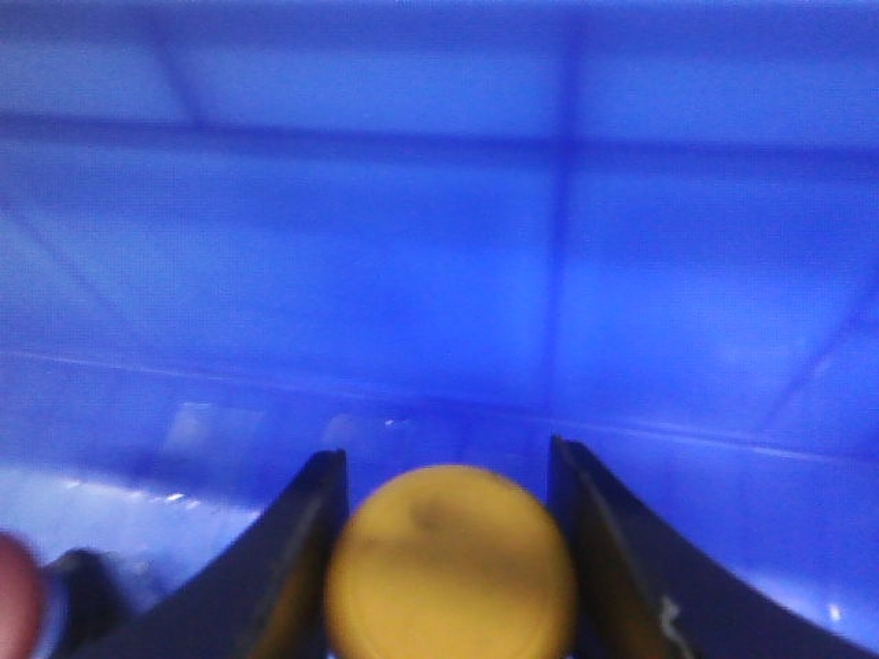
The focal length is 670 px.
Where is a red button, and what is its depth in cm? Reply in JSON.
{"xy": [22, 591], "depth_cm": 14.0}
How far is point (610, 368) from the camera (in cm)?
17.2
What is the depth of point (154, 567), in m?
0.206
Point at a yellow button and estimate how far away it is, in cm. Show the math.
Position in the image: (449, 566)
Endpoints: (331, 562), (569, 562)
Size in pixels = 569 − 331 = 238 px
Real size ≈ 3.0 cm
Distance = focal length × real size ÷ size in pixels = 670 × 3.0 ÷ 238 = 8.4 cm
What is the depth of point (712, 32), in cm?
9.1
